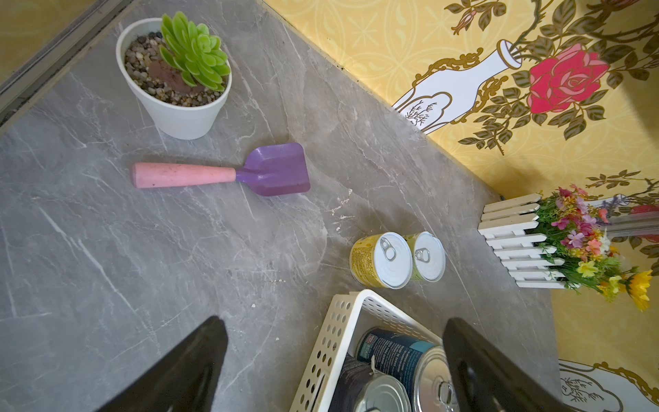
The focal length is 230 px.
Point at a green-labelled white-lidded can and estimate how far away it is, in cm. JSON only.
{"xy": [429, 255], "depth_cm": 37.5}
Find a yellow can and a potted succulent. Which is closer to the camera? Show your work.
Yellow can: pixel (381, 255), depth ~ 32.6 cm
Potted succulent: pixel (172, 62), depth ~ 20.0 cm
Comparison: 20.0 < 32.6
Answer: potted succulent
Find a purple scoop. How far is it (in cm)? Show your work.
Pixel: (273, 172)
Edge pixels: (235, 175), (306, 166)
Apparent span = sqrt((306 - 235)**2 + (175 - 166)**2) = 72 px
Real span ~ 9.8 cm
Distance from the camera = focal length * real span / apparent span = 230 * 9.8 / 72 = 31.3 cm
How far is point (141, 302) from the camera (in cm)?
23.4
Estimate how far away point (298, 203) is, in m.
0.35
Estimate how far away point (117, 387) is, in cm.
21.3
